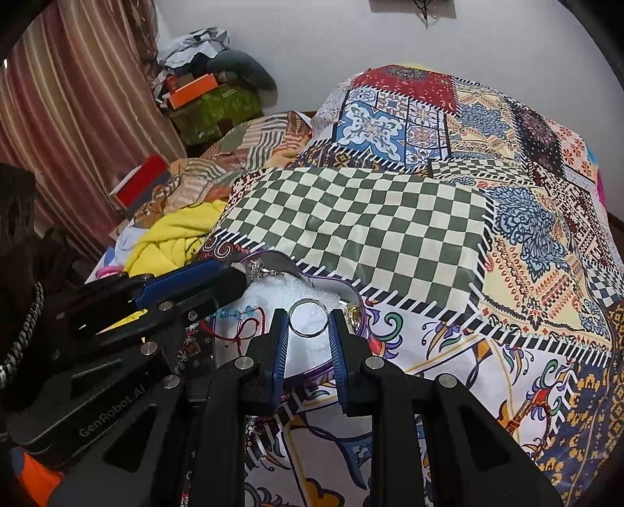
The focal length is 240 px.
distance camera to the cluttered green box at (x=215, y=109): 110.8 centimeters
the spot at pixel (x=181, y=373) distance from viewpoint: 16.3 centimeters
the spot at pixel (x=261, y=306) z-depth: 16.3 centimeters
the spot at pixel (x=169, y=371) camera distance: 6.8 centimeters
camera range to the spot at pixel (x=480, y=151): 30.8 centimeters
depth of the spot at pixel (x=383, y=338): 15.4 centimeters
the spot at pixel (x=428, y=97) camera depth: 38.5 centimeters
